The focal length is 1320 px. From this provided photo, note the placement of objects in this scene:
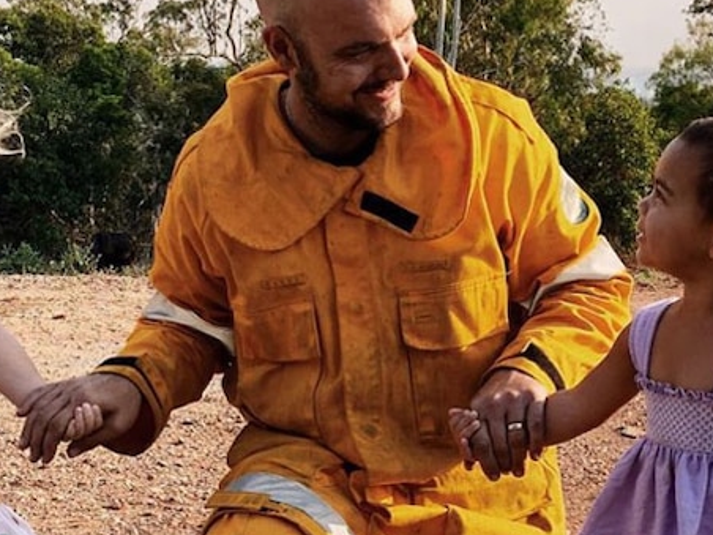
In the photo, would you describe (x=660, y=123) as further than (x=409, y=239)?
Yes

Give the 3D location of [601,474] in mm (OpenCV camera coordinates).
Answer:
(988, 832, 5288)

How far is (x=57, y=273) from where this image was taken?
11.9m

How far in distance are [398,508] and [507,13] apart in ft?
61.0

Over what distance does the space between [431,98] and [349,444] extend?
2.48ft

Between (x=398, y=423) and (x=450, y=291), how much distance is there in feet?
0.98

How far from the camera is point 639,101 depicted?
757 inches

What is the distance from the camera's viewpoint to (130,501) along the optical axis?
481 centimetres

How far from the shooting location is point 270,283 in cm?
279

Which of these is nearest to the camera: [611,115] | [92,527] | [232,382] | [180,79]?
[232,382]

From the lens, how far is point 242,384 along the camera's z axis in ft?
9.55

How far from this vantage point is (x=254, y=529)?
2.60 metres

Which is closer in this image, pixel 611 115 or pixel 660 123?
pixel 611 115

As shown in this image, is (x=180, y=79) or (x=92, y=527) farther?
(x=180, y=79)

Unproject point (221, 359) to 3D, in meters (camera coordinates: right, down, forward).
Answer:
(-0.31, 0.21, 3.01)

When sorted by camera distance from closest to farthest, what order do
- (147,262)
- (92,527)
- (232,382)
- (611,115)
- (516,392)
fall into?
(516,392) < (232,382) < (92,527) < (147,262) < (611,115)

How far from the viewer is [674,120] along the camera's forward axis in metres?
24.2

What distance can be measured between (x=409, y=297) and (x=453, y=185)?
0.25 meters

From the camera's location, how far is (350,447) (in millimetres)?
2751

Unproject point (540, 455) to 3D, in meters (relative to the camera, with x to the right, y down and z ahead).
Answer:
(0.37, 0.38, 2.66)

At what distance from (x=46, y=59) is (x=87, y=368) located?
17.1 metres

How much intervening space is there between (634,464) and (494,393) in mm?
293

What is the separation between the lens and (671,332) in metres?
2.34
